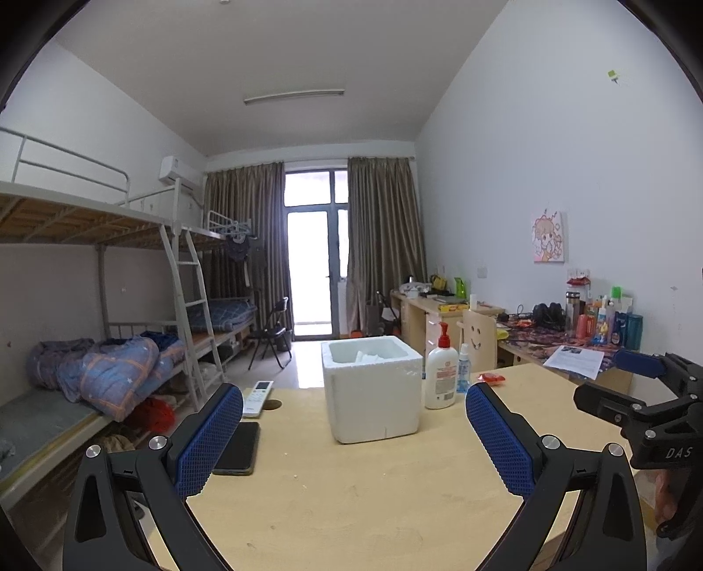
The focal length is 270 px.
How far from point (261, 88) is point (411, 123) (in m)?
2.077

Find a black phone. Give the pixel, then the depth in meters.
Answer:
(237, 448), 0.412 meters

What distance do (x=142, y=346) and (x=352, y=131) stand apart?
3711 millimetres

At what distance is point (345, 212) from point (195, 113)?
2.626m

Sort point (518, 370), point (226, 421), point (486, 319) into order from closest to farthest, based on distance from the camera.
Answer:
point (226, 421) → point (518, 370) → point (486, 319)

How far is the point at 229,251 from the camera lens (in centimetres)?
275.9

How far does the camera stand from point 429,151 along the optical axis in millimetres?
3126

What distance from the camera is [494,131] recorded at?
5.316 ft

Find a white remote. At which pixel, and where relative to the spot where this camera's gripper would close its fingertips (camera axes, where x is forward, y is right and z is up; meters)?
(258, 391), offset (0.516, -0.246, -0.186)

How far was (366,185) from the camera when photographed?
145.02 inches

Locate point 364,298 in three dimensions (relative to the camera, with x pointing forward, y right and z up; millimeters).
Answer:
(3784, 141, 100)

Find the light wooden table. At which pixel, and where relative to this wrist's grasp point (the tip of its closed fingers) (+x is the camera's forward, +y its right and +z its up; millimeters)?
[351,492], offset (202, -3, -241)

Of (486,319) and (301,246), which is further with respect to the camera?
(301,246)

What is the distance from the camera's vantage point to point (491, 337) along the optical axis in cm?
108.4

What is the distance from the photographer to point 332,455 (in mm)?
426

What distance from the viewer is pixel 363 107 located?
2749 mm

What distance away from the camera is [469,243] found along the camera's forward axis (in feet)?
7.913

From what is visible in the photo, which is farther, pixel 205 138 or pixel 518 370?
pixel 205 138

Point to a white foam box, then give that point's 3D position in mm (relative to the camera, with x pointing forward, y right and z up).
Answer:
[371, 389], at (449, 30, -143)

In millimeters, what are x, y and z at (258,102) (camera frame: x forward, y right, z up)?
(2313, -1097, 2327)

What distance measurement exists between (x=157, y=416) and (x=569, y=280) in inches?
101.07
